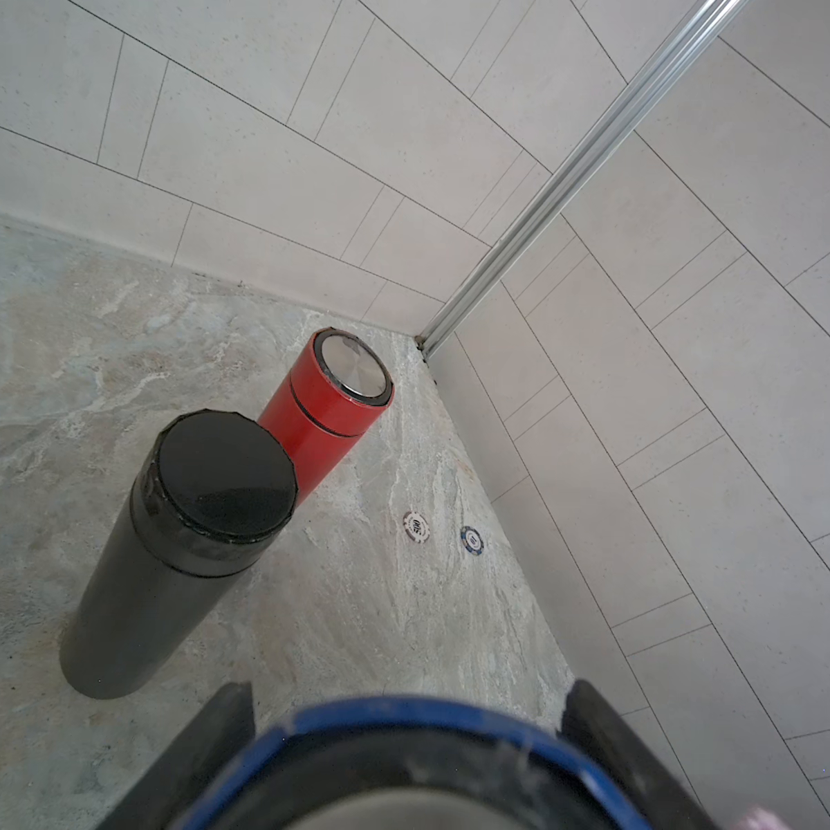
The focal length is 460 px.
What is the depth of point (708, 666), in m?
0.548
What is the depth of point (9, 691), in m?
0.281
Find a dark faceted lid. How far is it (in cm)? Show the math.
Position in the image: (225, 465)
Edge pixels: (174, 422), (280, 528)
Size in the image = √((280 - 174)² + (528 - 422)²) = 150 px
True size ≈ 6.0 cm
Depth = focal length × true size / size in the image = 460 × 6.0 / 150 = 18.4 cm
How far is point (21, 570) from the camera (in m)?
0.317
